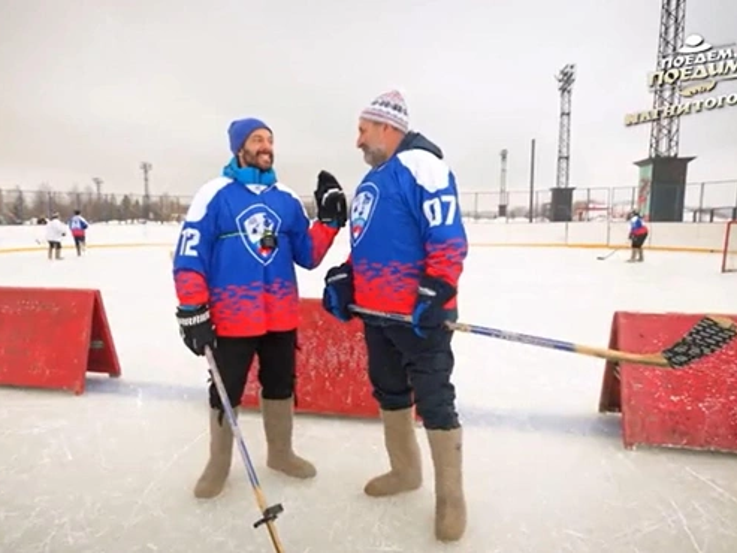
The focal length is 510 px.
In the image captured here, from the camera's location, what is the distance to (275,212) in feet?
6.72

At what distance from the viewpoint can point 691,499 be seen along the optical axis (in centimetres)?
220

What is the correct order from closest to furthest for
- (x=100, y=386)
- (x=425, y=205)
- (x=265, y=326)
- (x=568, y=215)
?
(x=425, y=205), (x=265, y=326), (x=100, y=386), (x=568, y=215)

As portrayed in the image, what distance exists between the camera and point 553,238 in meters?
19.9

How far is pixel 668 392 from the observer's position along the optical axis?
2.65 metres

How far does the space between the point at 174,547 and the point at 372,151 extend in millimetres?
1625

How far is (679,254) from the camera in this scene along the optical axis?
15672 mm

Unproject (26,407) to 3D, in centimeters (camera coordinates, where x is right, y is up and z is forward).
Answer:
(-208, -79, 298)

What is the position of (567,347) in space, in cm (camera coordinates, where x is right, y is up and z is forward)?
(72, -26, 191)

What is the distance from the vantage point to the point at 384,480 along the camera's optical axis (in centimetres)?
218

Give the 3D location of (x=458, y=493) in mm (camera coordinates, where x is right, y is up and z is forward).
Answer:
(330, -811, 1922)

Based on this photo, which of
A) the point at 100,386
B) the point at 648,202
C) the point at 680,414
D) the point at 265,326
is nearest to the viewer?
the point at 265,326

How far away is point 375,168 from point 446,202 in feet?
1.16

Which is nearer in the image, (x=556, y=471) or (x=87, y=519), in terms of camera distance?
(x=87, y=519)

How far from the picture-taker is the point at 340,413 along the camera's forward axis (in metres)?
2.92

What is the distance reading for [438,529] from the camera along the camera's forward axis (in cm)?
189

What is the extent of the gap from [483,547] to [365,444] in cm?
91

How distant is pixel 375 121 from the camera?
6.27ft

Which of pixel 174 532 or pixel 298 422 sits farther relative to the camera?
pixel 298 422

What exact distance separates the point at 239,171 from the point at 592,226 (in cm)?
1887

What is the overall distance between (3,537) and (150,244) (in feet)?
65.2

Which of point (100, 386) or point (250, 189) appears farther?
point (100, 386)

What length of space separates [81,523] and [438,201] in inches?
71.9
